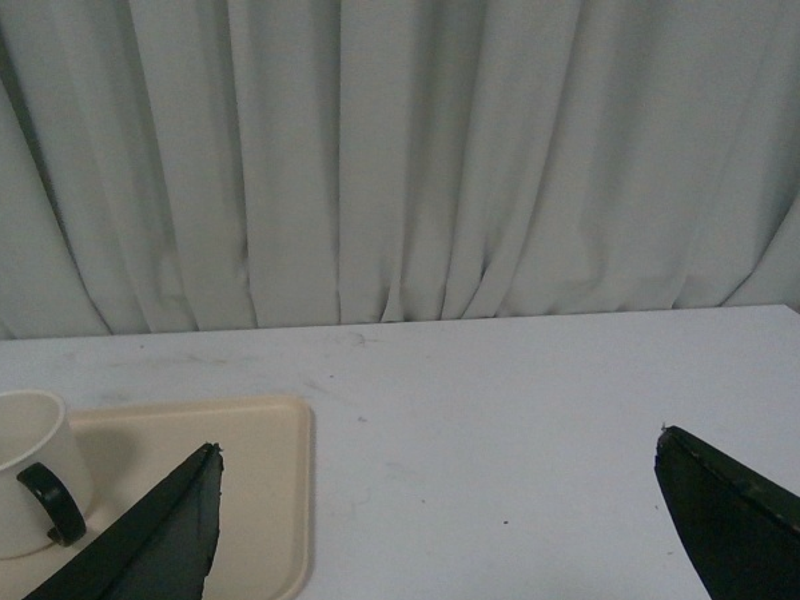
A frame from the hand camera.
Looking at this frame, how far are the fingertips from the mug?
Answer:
Roughly 0.347 metres.
